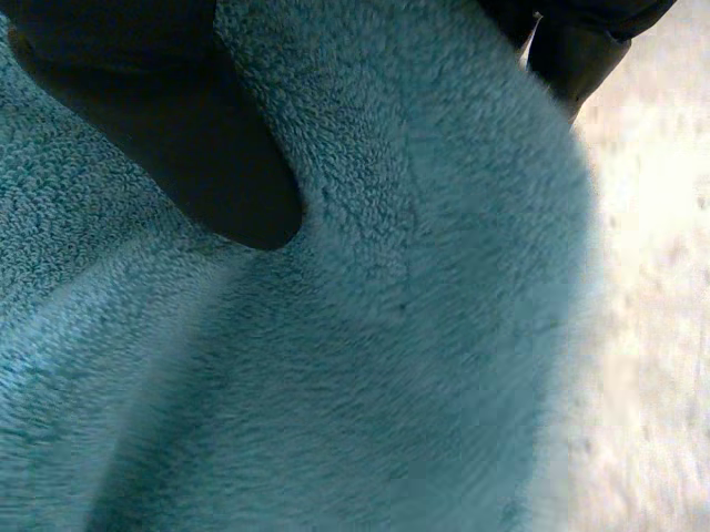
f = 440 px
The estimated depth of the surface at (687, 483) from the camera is 16 in.
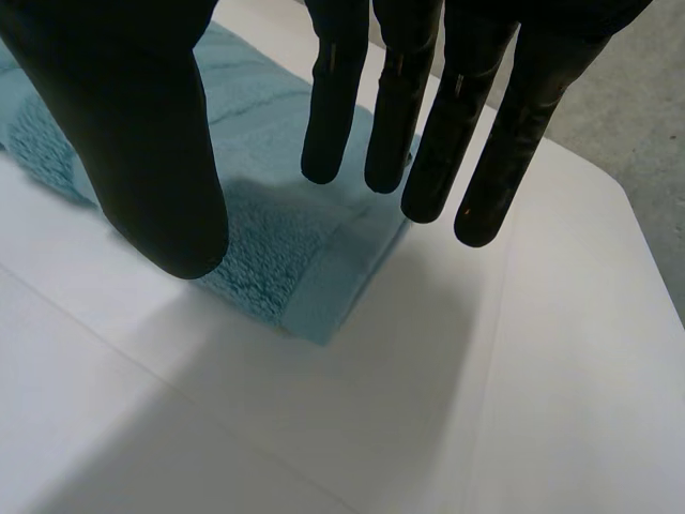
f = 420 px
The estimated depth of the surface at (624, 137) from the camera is 20 in.
